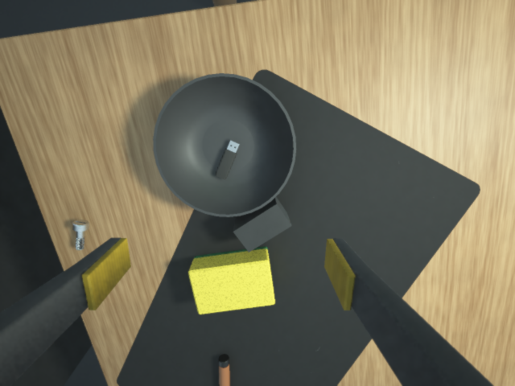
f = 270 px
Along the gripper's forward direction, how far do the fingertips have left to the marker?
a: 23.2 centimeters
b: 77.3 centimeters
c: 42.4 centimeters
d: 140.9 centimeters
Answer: a: 23.2 centimeters
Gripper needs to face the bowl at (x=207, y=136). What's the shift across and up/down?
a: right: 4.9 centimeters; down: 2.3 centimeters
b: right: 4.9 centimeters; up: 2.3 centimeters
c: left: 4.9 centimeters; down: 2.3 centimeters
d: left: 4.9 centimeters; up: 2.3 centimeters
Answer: d: left: 4.9 centimeters; up: 2.3 centimeters
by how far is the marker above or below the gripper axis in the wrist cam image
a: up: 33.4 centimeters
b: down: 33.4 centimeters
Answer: b: down: 33.4 centimeters
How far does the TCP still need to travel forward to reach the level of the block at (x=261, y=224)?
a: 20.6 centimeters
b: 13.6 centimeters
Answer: a: 20.6 centimeters
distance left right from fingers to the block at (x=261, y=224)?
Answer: Right: 1.8 centimeters
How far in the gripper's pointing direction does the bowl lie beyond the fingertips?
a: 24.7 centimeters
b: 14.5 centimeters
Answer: a: 24.7 centimeters
